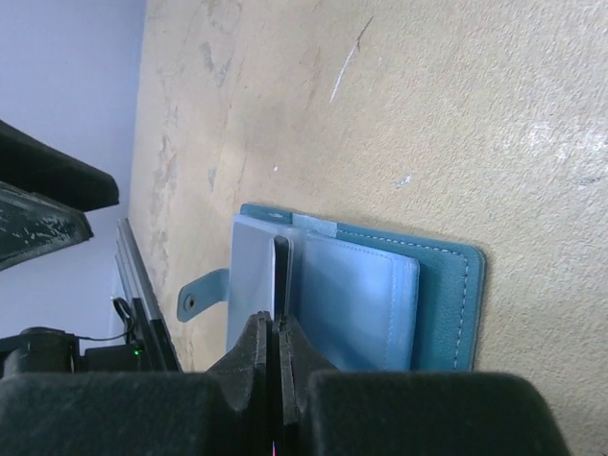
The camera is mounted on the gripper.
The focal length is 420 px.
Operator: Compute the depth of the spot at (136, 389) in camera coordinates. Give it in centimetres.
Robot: 3.2 cm
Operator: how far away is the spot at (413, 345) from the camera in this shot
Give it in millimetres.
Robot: 132 mm
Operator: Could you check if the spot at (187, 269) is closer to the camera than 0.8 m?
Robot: Yes
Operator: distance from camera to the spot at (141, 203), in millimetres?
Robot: 537 mm
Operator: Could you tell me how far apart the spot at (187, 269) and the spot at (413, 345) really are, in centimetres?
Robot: 25.6 cm
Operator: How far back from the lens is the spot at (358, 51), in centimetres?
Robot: 16.2 cm
